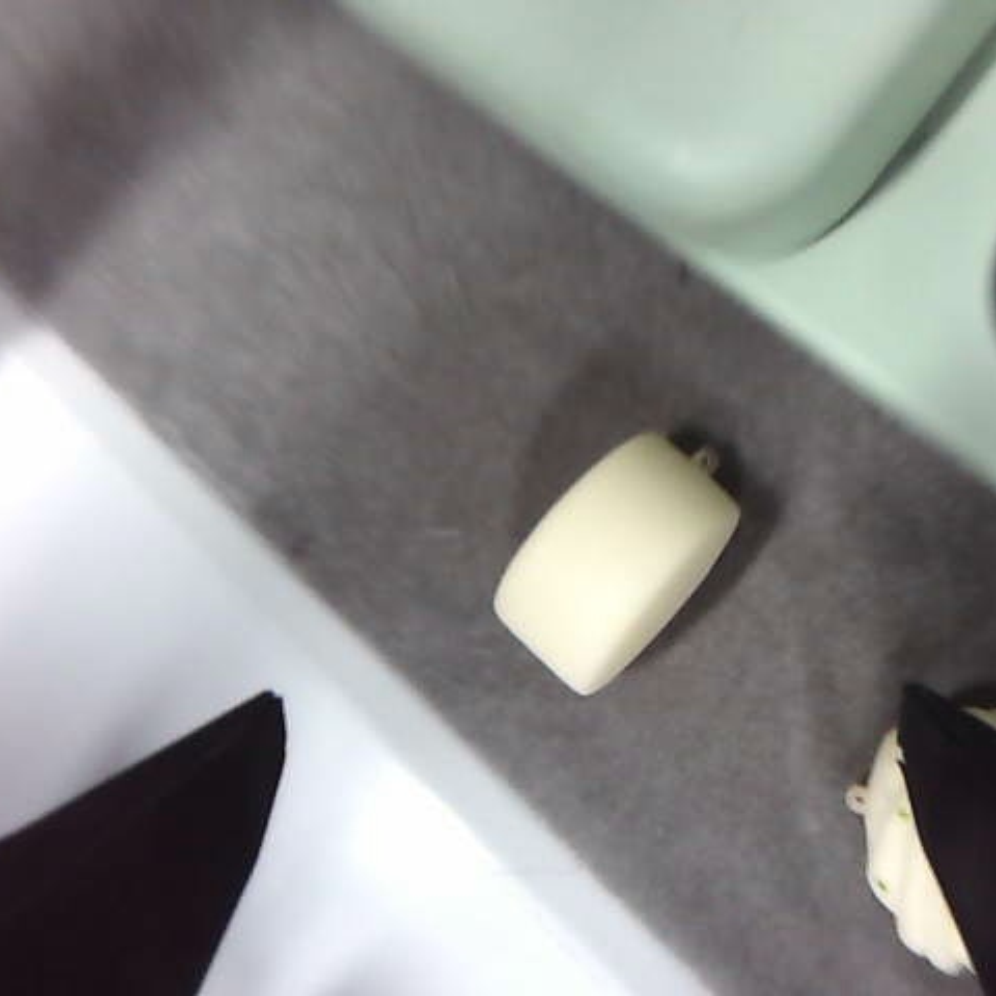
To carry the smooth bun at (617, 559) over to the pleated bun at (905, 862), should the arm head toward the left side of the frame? no
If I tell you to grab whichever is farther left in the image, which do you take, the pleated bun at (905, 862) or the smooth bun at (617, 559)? the smooth bun
